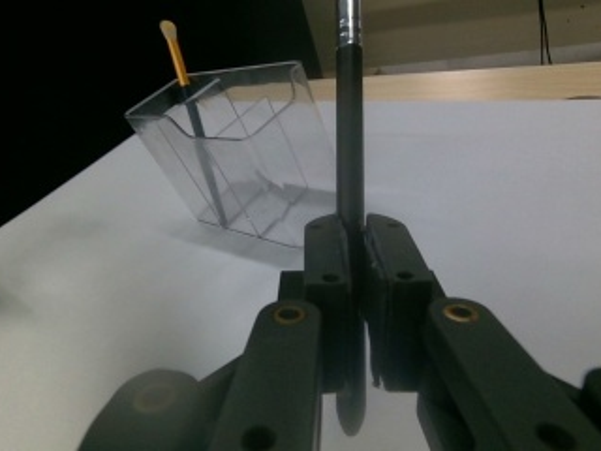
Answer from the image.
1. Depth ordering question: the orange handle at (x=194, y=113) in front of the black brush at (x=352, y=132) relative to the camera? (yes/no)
no
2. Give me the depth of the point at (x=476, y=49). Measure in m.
around 1.333 meters
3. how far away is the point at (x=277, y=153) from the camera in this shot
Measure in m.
around 0.231 meters
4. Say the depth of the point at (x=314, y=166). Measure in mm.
around 257 millimeters
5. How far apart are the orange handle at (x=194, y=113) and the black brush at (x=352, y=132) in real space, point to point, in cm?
around 21.5 centimeters
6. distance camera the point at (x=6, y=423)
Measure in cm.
around 24.7 centimeters
